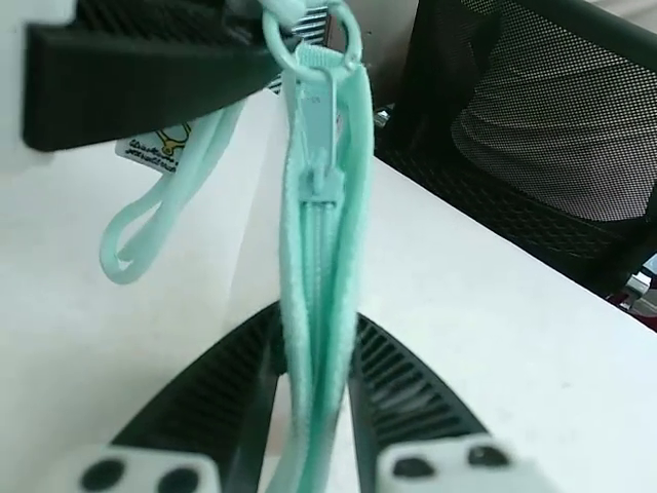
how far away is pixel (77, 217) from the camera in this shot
30.5 centimetres
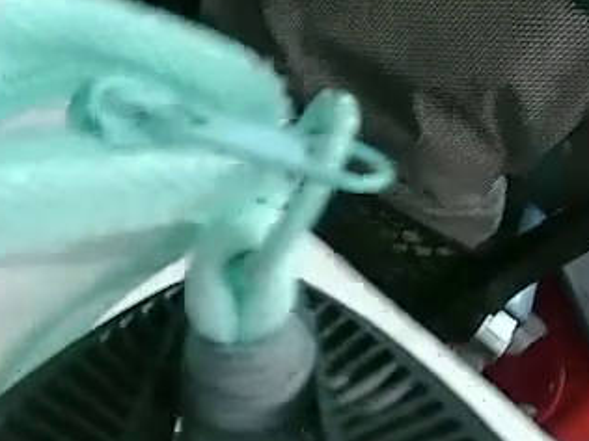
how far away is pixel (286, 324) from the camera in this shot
11.9 centimetres
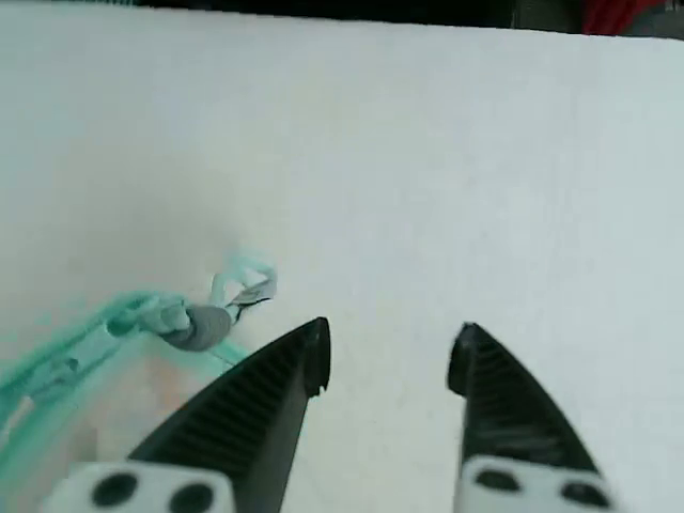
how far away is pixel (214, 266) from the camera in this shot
35.0 centimetres
